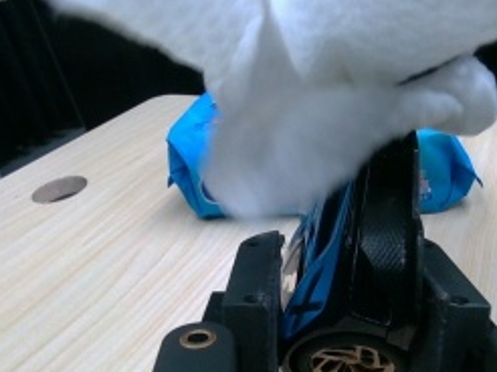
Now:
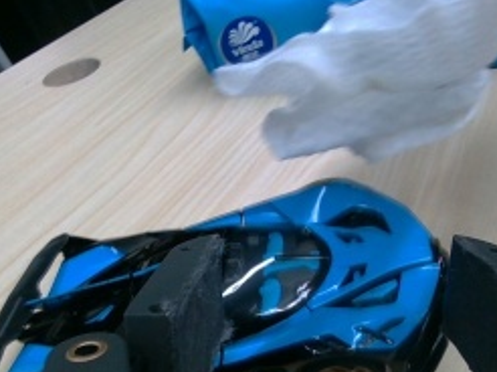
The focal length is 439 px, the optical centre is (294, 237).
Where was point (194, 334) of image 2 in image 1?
on the gripper
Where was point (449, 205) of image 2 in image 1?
hidden
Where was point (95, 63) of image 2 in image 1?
[83, 181]
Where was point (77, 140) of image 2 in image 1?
[64, 260]
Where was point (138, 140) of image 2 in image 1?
[121, 264]
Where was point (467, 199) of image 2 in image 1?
hidden
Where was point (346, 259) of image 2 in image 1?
out of view
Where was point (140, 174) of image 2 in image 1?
[123, 299]
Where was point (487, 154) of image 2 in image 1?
hidden
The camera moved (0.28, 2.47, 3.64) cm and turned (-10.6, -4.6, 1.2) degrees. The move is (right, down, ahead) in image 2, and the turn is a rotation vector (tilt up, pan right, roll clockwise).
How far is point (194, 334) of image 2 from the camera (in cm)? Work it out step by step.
Match in image 1: it moves with the camera, so can't triangulate
Depth ≈ 7.9 cm
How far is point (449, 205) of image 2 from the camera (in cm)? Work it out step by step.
Match in image 1: hidden, so can't triangulate
Depth ≈ 19.2 cm
